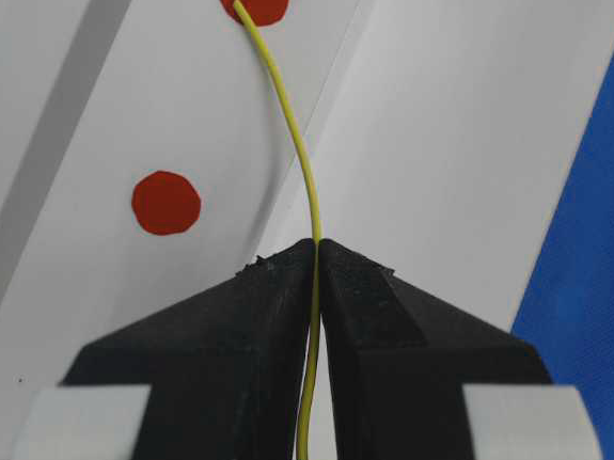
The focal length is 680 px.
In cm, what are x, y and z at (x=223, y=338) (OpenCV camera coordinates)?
(-1.0, 1.3, 8.1)

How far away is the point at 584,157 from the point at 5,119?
17.3 cm

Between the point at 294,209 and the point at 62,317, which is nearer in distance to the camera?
the point at 62,317

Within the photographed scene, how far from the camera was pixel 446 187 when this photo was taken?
0.678 feet

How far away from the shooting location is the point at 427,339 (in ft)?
0.27

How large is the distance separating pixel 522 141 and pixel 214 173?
10.0cm

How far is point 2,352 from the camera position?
0.17m

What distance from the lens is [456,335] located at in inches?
3.29

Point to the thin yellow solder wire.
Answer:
(310, 185)

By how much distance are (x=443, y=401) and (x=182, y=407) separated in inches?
1.04

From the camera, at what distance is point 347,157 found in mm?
200

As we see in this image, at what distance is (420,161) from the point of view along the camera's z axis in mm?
205

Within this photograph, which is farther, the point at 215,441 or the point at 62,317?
the point at 62,317

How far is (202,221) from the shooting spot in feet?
0.57

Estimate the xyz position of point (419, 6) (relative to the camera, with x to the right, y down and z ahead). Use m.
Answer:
(0.034, -0.067, 0.204)

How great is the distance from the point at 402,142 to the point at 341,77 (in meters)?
0.03

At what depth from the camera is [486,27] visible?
209 mm
